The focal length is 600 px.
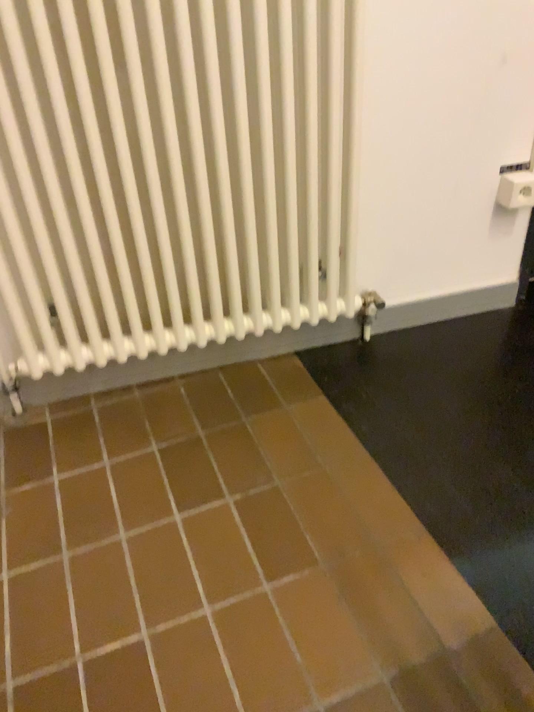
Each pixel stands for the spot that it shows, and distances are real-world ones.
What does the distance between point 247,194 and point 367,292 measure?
0.46 m

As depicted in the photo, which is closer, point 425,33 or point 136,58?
point 136,58

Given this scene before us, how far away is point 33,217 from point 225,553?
29.0 inches

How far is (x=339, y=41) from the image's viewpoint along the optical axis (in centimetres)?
110

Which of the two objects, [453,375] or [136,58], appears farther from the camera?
[453,375]

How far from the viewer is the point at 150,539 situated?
110 cm

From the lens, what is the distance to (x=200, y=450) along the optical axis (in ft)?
4.12

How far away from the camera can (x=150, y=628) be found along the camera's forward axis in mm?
944

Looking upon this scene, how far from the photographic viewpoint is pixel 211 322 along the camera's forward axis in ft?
4.52

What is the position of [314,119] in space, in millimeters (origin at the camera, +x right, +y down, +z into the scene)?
(94, -446, 1162)

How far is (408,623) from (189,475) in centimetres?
49

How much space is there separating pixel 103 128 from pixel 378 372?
83 cm

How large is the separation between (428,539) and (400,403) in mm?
359

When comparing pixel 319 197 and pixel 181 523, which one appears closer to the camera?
pixel 181 523

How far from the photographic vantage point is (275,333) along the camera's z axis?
1.45 metres

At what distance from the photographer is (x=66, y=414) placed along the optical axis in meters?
1.40

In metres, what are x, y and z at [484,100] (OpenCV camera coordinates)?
(0.49, -0.56, 1.34)

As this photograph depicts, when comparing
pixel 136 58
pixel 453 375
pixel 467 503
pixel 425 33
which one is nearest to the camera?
pixel 136 58

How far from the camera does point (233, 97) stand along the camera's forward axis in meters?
1.17

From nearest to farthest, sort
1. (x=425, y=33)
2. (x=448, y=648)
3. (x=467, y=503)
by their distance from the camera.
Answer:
(x=448, y=648), (x=467, y=503), (x=425, y=33)

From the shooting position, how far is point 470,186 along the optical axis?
1442mm

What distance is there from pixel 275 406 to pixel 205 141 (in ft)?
1.91

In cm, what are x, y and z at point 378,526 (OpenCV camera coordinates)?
(21, 33, 110)
